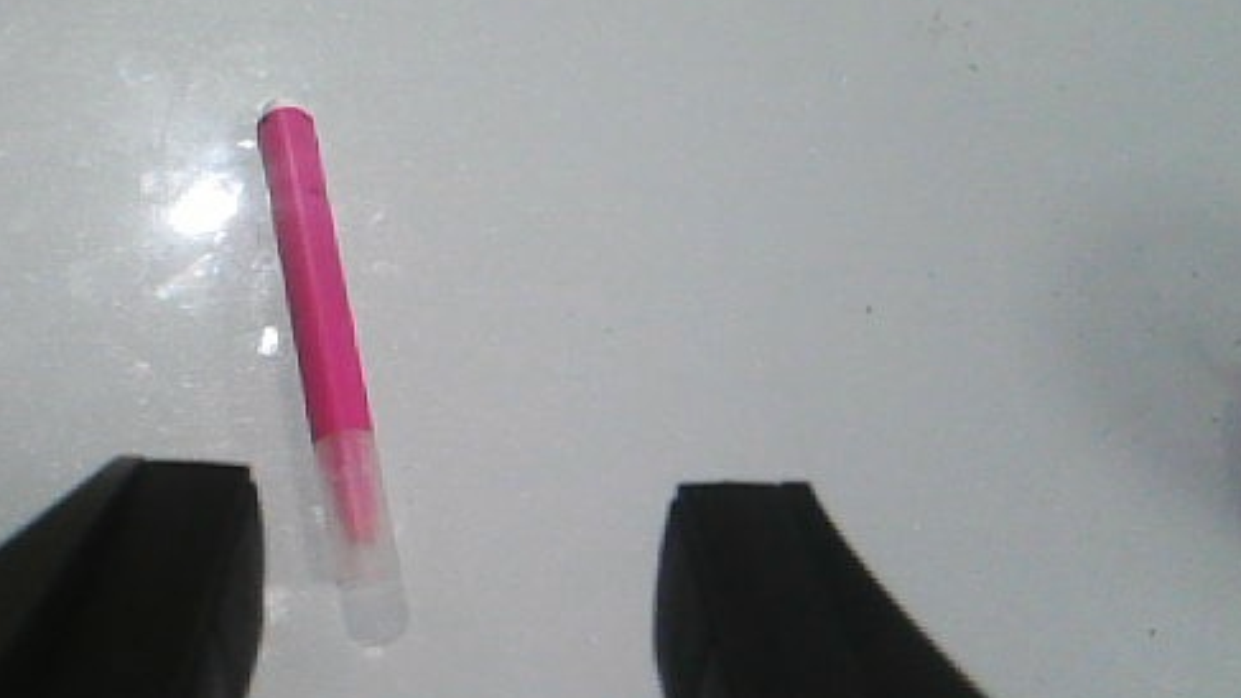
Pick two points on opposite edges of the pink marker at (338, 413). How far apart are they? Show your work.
Real size ≈ 14.0 cm
Opposite edges: (284, 106), (379, 643)
Size in pixels = √((379 − 284)² + (643 − 106)²) = 545 px
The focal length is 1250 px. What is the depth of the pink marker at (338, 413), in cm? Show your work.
Depth = focal length × real size ÷ size in pixels = 1250 × 14.0 ÷ 545 = 32.1 cm
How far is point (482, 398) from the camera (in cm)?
32.1
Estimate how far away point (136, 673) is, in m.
0.088
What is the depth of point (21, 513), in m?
0.299
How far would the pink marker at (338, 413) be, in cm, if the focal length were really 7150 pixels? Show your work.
Depth = focal length × real size ÷ size in pixels = 7150 × 14.0 ÷ 545 = 183.7 cm
